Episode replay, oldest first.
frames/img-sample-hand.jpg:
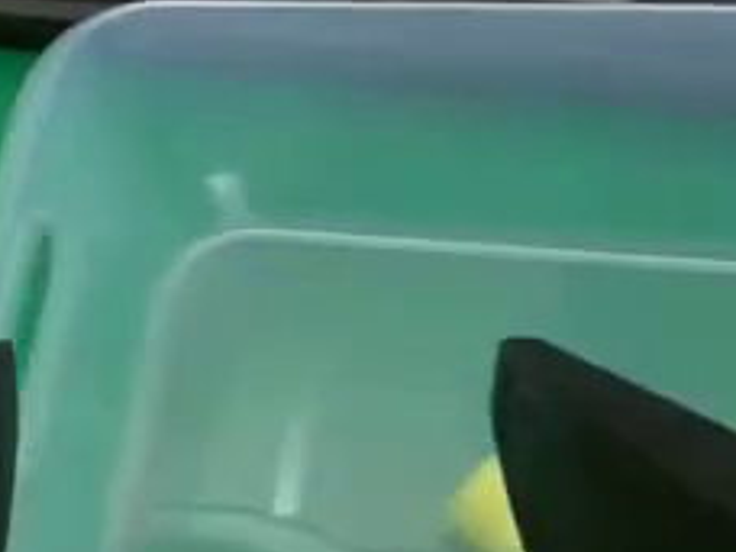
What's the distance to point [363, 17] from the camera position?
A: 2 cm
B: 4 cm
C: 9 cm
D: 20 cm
D
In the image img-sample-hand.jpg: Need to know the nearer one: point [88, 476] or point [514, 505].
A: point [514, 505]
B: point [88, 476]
A
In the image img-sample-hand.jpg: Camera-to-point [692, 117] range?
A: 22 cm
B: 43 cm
A
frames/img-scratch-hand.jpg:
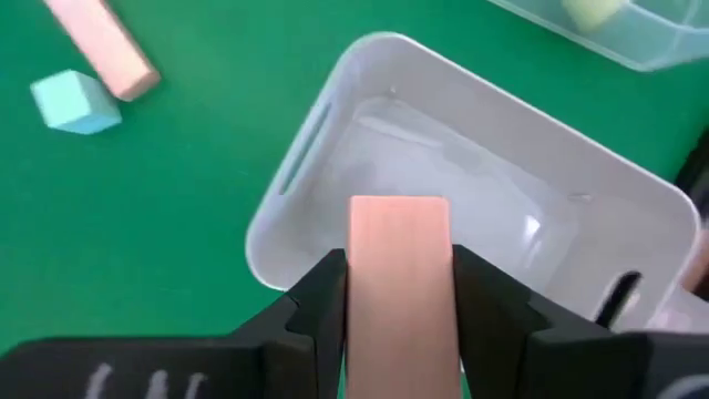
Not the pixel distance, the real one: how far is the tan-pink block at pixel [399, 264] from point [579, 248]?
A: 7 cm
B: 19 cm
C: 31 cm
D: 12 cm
B
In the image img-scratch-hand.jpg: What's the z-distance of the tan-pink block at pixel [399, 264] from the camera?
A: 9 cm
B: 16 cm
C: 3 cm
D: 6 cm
A
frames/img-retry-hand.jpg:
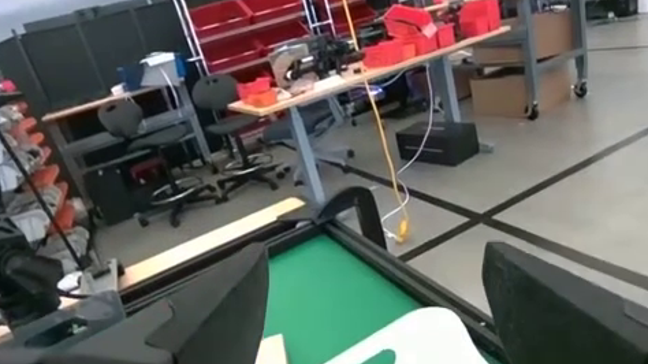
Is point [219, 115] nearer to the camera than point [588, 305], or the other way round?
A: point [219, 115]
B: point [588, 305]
B
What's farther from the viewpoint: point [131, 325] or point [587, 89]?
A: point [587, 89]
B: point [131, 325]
A
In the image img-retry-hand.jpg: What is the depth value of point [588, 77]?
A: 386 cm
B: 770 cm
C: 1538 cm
A
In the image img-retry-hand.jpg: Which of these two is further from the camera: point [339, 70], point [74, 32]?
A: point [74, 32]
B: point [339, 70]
A
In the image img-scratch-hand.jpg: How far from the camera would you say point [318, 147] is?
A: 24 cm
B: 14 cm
A
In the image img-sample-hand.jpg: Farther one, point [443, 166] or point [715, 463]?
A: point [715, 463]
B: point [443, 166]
B
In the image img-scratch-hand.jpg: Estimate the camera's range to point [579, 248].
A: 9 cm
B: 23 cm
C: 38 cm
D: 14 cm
B
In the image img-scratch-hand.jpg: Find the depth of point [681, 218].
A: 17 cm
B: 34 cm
A
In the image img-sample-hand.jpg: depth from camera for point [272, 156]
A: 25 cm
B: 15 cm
A
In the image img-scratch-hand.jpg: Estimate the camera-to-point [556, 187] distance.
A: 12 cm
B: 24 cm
B
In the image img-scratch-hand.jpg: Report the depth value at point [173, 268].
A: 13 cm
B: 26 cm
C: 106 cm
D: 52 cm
B
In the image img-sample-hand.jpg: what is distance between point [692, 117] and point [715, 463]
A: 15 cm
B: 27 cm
A
